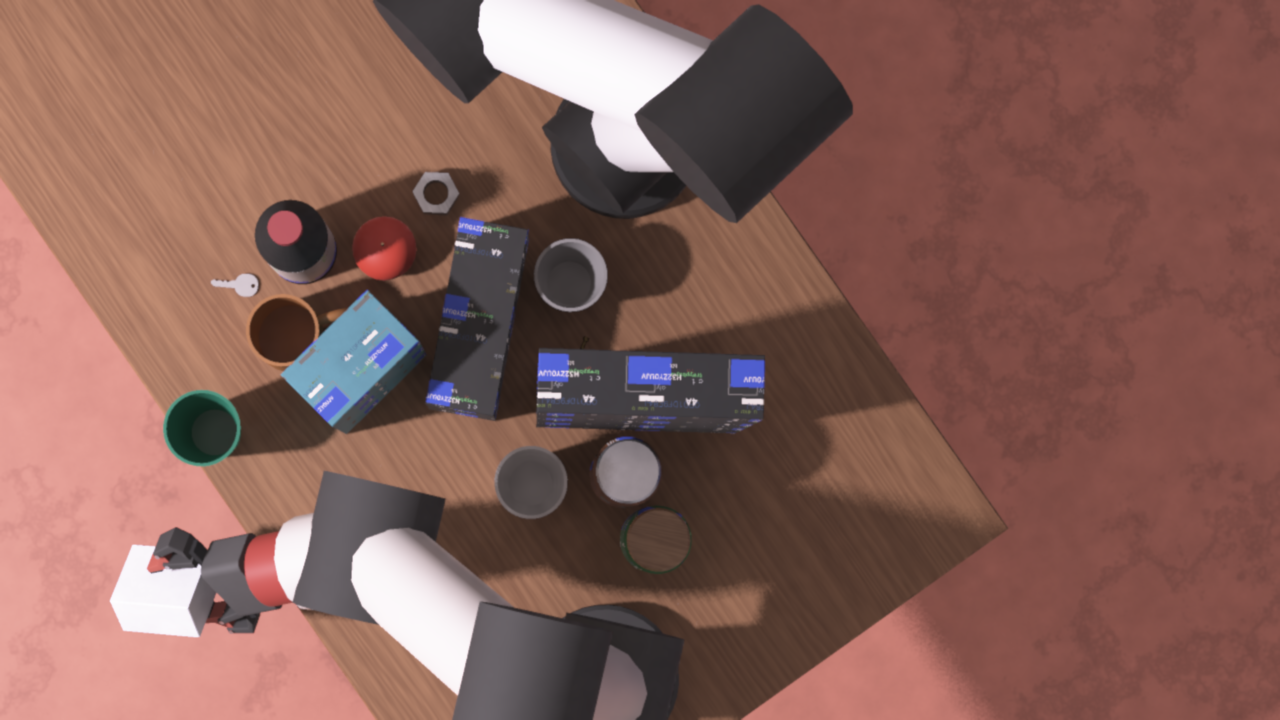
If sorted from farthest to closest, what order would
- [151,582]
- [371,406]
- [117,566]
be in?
1. [117,566]
2. [371,406]
3. [151,582]

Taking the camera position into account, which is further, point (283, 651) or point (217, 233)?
point (283, 651)

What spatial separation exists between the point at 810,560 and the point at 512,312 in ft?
1.253

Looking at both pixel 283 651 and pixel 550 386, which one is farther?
pixel 283 651

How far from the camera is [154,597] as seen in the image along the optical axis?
7.129 ft

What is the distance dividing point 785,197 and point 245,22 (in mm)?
1003

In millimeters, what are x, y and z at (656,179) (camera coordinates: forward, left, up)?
(2268, -15, 167)

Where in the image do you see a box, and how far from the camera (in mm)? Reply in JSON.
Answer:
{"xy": [354, 363], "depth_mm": 2189}

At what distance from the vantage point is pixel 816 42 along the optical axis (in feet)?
10.534

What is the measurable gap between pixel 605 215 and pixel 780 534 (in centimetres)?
35.2

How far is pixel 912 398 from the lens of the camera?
2.383m

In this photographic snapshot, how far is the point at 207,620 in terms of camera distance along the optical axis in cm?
221.2

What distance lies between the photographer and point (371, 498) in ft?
6.731

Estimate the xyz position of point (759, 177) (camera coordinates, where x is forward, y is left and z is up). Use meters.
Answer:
(1.769, -0.086, 0.132)

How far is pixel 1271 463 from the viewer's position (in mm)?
3199

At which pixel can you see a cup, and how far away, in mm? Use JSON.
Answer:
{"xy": [201, 428], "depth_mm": 2346}

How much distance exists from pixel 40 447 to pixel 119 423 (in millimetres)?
104

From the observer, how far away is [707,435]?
2.371 meters

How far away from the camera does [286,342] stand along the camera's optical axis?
7.727 feet
